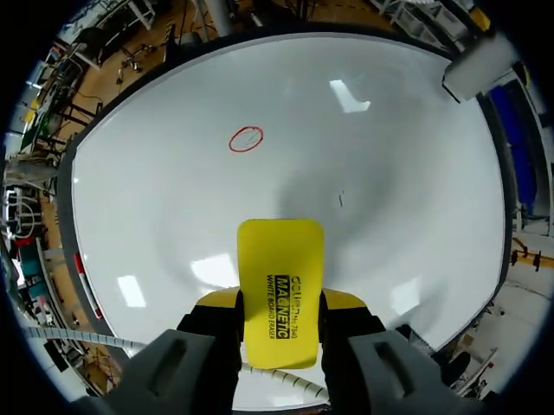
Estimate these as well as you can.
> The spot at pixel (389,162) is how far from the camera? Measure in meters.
Approx. 0.168 meters
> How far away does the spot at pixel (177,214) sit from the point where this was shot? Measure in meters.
Approx. 0.171 meters
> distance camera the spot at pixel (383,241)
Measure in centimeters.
Approx. 17.0 centimeters
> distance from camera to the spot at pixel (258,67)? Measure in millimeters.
Approx. 166 millimeters
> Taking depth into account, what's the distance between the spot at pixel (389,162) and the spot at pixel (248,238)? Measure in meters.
Approx. 0.165 meters
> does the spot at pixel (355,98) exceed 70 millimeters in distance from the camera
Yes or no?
Yes
